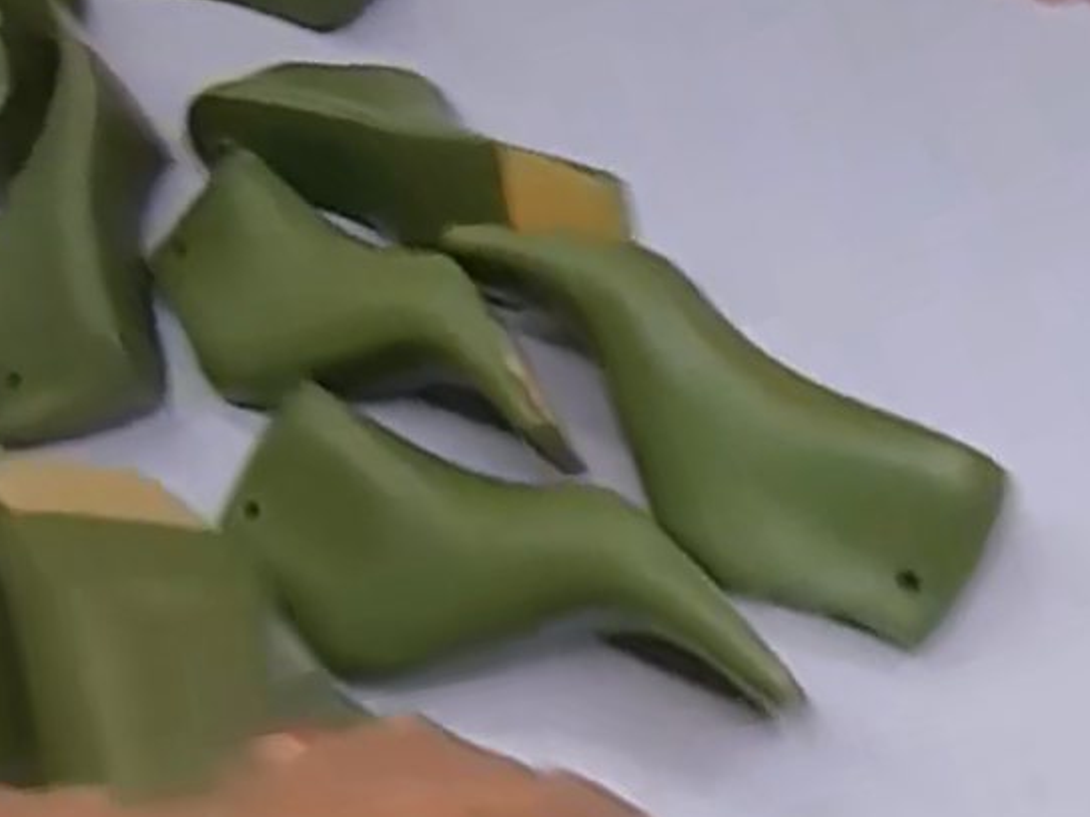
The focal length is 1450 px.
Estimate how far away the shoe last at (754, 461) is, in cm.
54.6
